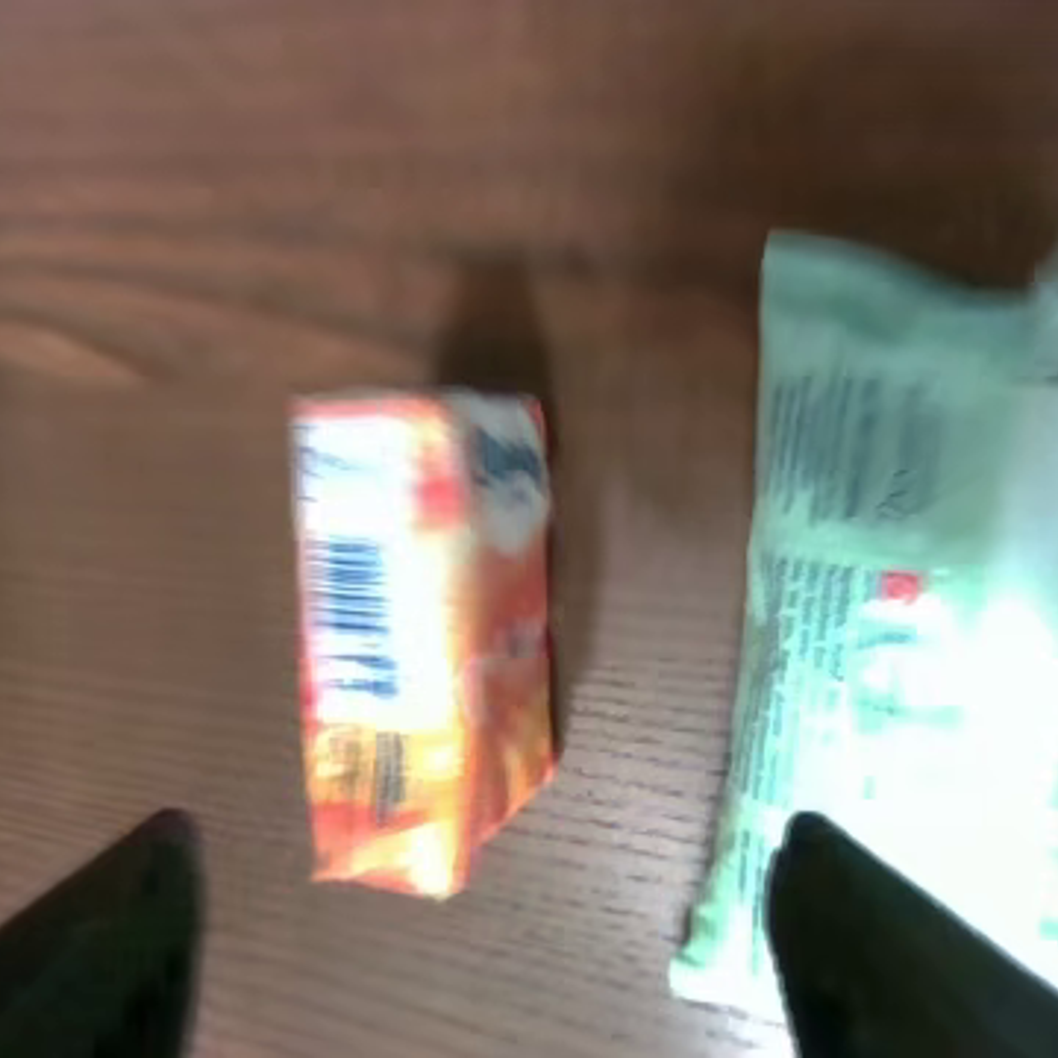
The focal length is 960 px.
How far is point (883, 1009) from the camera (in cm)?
7.0
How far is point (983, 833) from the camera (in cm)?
13.5
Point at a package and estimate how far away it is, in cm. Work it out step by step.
Location: (421, 465)
Edges: (419, 395), (432, 895)
Size in the image = √((432 − 419)² + (895 − 395)²) = 500 px
True size ≈ 7.2 cm
Depth = focal length × true size ÷ size in the image = 960 × 7.2 ÷ 500 = 13.8 cm
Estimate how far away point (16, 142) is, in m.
0.219
